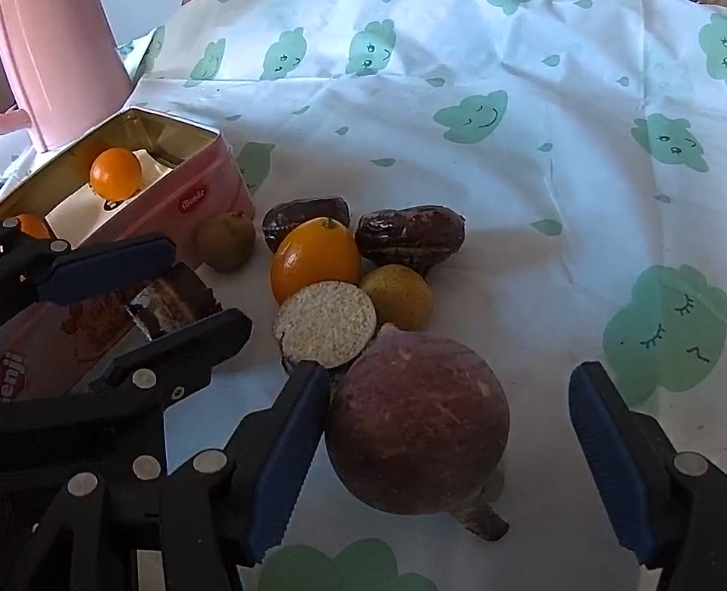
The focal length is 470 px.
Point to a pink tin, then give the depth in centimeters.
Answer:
[191, 189], 20.5 centimeters

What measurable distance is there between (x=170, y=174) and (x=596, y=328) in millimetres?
189

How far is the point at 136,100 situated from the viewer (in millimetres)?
401

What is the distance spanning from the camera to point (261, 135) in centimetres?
30.4

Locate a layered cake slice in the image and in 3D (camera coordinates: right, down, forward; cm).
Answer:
(172, 307), at (-7.0, 0.5, 16.1)

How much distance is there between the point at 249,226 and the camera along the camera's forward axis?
21.3cm

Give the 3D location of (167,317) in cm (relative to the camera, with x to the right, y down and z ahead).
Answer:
(-7.2, 0.9, 16.0)

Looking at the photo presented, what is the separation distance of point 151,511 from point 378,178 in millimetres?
203

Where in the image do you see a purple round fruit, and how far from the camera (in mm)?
[418, 420], 97 mm

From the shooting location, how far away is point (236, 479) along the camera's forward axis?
76mm

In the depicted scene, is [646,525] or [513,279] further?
[513,279]

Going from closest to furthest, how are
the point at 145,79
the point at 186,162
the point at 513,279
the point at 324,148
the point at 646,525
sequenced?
the point at 646,525 → the point at 513,279 → the point at 186,162 → the point at 324,148 → the point at 145,79

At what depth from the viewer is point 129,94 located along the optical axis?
45.2 centimetres

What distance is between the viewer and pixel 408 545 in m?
0.121

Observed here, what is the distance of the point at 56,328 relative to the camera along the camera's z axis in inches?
6.84

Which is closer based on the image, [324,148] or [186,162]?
[186,162]

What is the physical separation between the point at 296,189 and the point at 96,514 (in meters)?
0.207

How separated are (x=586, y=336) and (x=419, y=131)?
16.9cm

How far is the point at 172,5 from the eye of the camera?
1925 mm

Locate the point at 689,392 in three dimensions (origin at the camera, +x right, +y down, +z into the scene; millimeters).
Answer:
(104, 35, 123)

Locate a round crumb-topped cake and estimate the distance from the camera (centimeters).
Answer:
(327,322), 14.7 centimeters

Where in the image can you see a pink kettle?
(36, 42)
